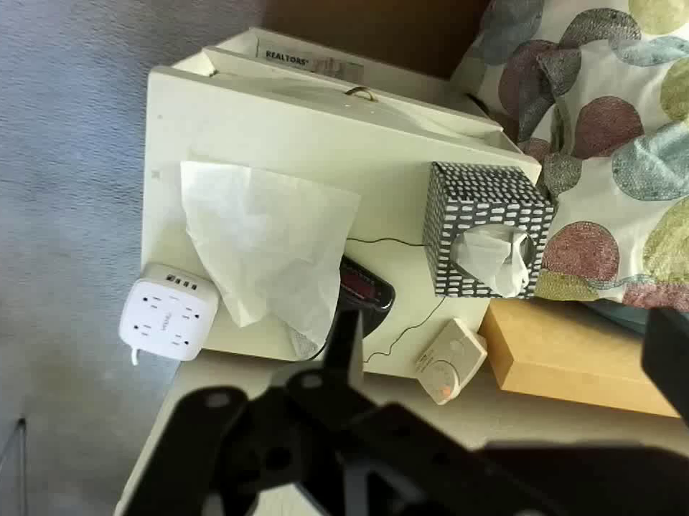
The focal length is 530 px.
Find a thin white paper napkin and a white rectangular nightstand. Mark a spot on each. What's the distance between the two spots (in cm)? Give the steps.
Thin white paper napkin: at (267, 240), depth ≈ 65.1 cm
White rectangular nightstand: at (386, 197), depth ≈ 64.9 cm
Offset across the image ≈ 15.7 cm
Depth offset = 65.1 - 64.9 = 0.2 cm
Distance = sqrt(offset across the image^2 + depth offset^2) = sqrt(15.7^2 + 0.2^2) = 15.7 cm
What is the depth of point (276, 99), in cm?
58.7
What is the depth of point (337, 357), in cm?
12.9
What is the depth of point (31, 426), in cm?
160.5
